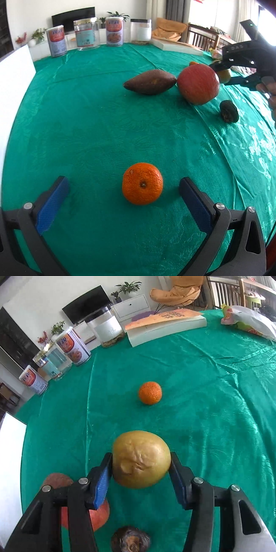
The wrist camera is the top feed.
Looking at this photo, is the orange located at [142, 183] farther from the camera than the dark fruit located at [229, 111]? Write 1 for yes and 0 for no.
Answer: 0
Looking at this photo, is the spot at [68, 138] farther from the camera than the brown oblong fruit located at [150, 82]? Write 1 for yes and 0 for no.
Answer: 0
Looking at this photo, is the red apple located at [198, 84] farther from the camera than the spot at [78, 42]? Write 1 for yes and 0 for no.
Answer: 0
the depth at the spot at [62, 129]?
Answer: 14.2 cm
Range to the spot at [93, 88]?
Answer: 19.9 cm
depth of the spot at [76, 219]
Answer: 8.6 cm
